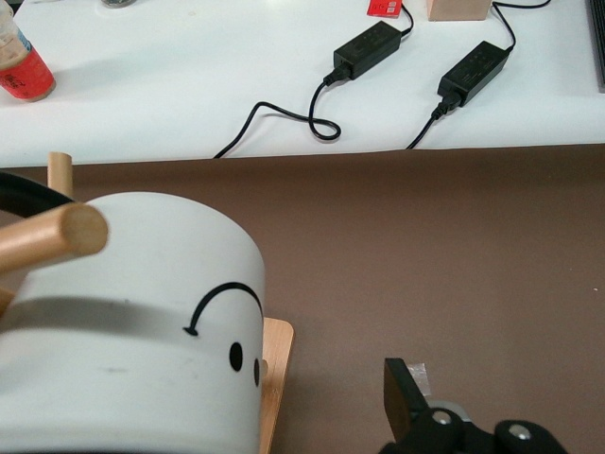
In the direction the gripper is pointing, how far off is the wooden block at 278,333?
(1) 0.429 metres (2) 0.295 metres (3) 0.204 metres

3

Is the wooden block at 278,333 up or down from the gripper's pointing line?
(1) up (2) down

2

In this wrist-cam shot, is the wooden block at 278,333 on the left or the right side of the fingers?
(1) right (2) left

2

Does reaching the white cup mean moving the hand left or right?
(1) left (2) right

1

